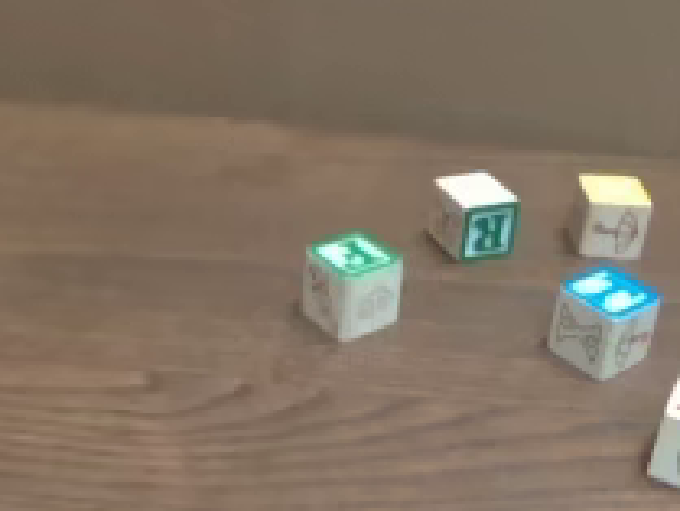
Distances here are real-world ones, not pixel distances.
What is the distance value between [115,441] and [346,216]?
0.648ft

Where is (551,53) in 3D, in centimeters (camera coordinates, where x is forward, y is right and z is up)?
(60.2, 12.0, 11.4)

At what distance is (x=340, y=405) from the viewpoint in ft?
1.30

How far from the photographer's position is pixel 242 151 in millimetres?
587

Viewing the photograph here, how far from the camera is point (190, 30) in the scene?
0.62 m

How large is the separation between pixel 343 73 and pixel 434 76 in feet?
0.17

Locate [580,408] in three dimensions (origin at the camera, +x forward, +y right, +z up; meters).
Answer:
(0.404, 0.092, -0.059)

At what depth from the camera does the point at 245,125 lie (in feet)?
2.03

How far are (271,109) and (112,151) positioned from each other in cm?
10.8

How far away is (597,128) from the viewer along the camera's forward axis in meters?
0.62

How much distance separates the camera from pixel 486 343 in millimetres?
440

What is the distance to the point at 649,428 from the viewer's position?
15.63 inches

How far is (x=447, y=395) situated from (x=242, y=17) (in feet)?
0.97

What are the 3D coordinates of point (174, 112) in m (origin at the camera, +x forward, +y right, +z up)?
(0.644, -0.101, 0.087)

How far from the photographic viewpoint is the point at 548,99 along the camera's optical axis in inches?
24.22

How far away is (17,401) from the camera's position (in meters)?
0.38

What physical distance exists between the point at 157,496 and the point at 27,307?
0.13 meters
